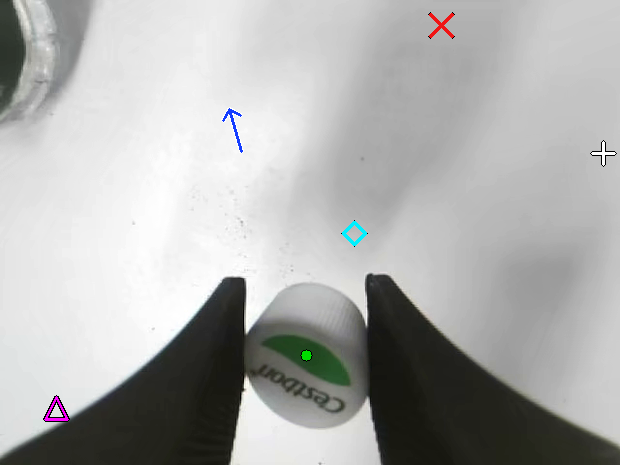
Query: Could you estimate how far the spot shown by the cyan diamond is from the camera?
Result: Close to 16.8 cm.
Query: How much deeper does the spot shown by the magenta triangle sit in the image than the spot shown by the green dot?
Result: My estimate is 8.4 cm.
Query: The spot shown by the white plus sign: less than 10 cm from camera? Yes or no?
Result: no
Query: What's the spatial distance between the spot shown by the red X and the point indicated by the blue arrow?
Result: I'd say 7.4 cm.
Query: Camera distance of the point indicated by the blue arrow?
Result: Maybe 16.2 cm.
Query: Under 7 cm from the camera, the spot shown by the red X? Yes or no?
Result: no
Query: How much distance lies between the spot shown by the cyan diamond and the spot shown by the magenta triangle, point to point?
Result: ~14.0 cm
